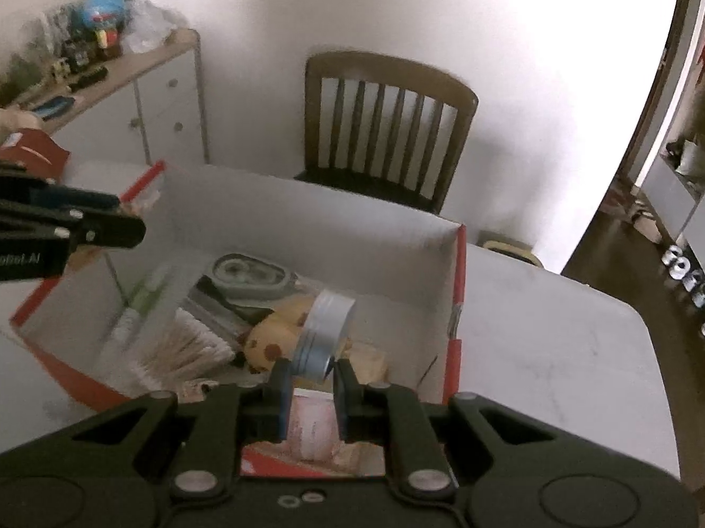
In this image, the depth of the round silver tin is roughly 138mm.
From one end to the other, the round silver tin is roughly 33mm.
Width-wise, the round silver tin comes in at 16mm.
The pale bench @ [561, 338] is at a depth of 355mm.
The distance of the round silver tin @ [326, 331] from the pale bench is about 340mm.
